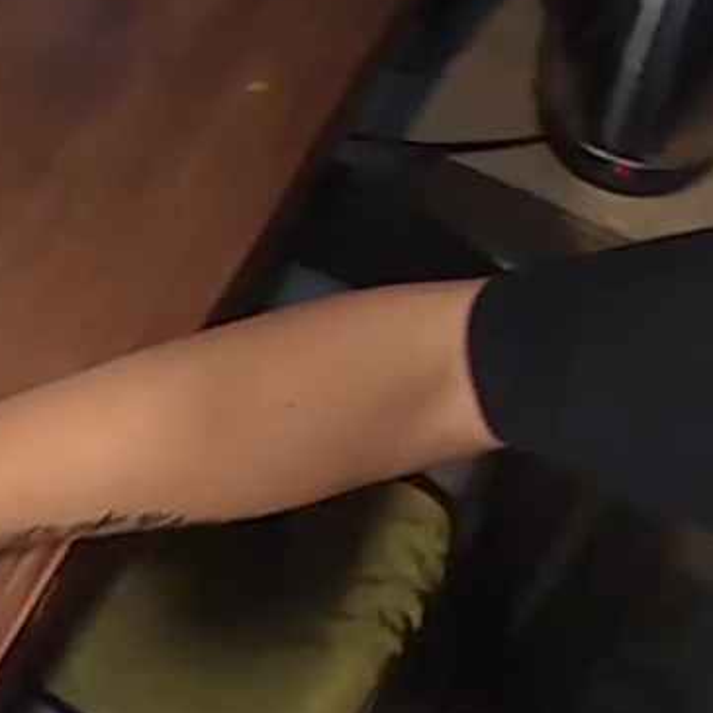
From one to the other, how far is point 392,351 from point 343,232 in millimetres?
368

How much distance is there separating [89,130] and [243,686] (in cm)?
33.0

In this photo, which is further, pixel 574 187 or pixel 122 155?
pixel 574 187

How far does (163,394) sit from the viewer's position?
0.39 meters

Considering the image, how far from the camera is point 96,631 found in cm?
68.5

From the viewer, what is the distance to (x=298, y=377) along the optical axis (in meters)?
0.39

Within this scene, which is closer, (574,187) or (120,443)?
(120,443)

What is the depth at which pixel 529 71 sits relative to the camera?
86.1cm

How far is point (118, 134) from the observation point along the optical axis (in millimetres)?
518

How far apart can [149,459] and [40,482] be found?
34 millimetres

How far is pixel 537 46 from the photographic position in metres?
0.86

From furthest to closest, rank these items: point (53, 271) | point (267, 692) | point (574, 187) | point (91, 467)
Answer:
1. point (574, 187)
2. point (267, 692)
3. point (53, 271)
4. point (91, 467)

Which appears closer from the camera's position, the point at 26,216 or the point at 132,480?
the point at 132,480

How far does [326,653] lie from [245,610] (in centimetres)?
5.2

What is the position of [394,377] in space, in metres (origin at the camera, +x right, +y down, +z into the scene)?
(0.013, 0.007, 0.395)

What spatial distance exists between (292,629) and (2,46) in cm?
35.2

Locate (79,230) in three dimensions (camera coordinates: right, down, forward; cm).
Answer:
(-11.6, -5.3, 50.1)

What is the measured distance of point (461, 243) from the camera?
2.537 ft

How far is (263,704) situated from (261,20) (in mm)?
375

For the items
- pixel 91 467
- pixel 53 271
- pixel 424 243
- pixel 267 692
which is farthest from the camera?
pixel 424 243

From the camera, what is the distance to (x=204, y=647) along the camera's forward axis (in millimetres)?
683

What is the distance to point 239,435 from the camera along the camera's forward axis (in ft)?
1.29

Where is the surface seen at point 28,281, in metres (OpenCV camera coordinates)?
(-0.133, -0.031, 0.488)
